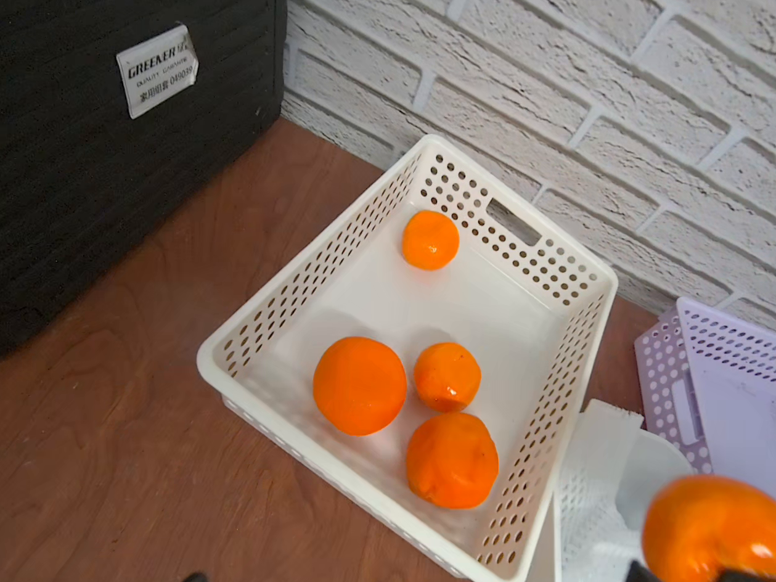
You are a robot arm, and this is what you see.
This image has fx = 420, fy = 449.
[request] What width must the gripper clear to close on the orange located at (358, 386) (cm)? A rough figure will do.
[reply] 7 centimetres
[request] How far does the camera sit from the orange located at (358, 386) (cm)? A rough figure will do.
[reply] 32 centimetres
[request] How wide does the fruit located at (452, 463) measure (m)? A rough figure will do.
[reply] 0.07 metres
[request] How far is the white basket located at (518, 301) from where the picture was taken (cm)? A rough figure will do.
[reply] 49 centimetres
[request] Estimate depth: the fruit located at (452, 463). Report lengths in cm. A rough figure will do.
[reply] 31 centimetres
